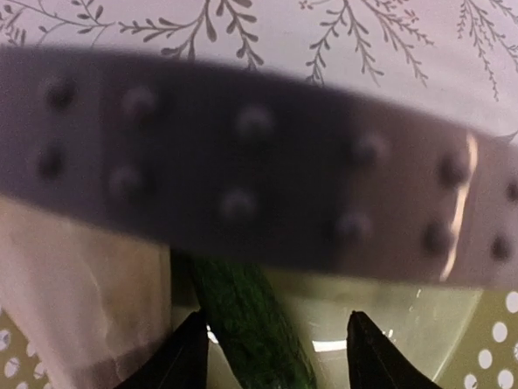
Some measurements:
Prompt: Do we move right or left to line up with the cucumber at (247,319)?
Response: Left

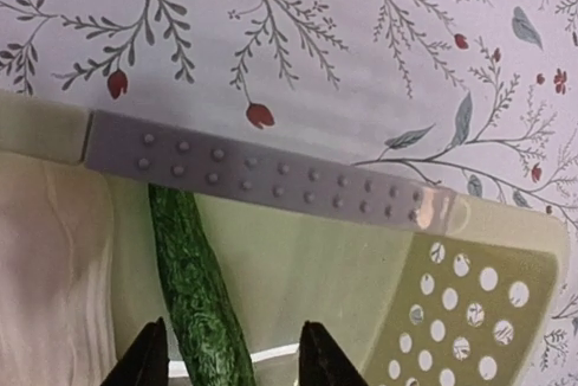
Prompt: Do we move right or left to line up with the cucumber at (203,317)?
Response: Left

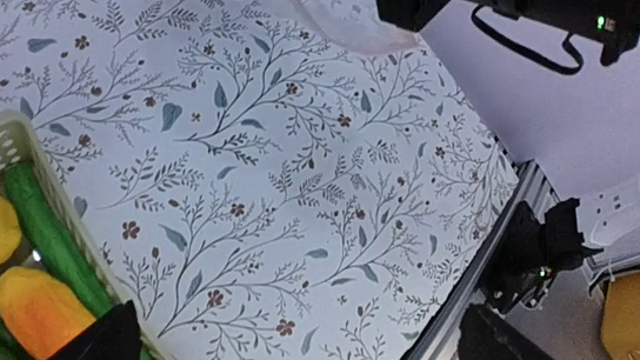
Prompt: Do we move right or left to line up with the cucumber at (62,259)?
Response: Left

